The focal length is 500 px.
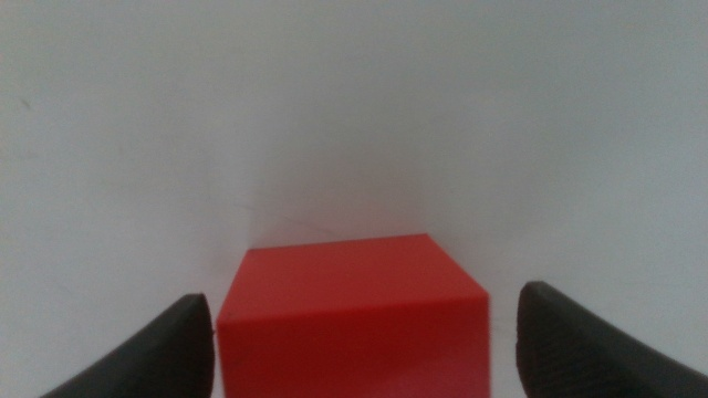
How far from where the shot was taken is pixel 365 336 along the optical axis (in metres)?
0.10

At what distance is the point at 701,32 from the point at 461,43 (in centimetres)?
7.6

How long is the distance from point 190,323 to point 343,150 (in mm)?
64

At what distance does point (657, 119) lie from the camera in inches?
6.09

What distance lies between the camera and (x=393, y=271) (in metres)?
0.12

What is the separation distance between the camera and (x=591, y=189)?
6.10 inches

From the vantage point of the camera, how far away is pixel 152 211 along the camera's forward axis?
0.445 feet

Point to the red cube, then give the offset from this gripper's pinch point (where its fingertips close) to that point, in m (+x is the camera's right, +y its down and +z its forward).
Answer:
(353,321), offset (-0.004, -0.007, -0.021)

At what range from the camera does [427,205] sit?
150 millimetres

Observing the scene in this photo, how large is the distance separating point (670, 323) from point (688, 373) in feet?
0.33

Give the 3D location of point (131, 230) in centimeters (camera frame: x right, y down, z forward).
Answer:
(-6.0, 0.8, 13.6)

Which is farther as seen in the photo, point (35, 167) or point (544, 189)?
point (544, 189)

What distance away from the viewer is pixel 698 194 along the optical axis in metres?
0.16

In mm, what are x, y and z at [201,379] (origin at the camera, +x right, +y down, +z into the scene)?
(-33, 39, 110)

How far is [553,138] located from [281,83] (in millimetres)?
83

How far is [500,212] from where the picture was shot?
0.501 ft

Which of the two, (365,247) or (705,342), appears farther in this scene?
(705,342)
